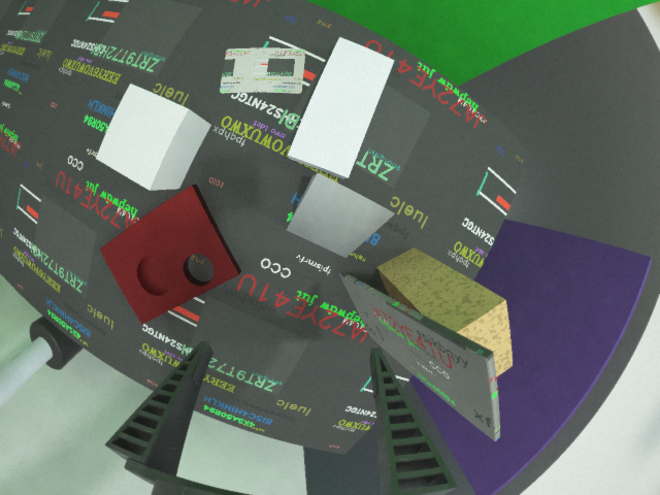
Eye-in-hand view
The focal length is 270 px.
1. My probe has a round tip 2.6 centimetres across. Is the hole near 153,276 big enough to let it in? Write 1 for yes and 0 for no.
1
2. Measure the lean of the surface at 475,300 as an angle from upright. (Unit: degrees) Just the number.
0
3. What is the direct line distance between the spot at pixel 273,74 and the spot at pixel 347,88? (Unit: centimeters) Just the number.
8.0
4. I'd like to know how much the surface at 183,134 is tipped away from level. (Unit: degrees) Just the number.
90
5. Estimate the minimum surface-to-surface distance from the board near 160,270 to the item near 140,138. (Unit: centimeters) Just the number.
0.6
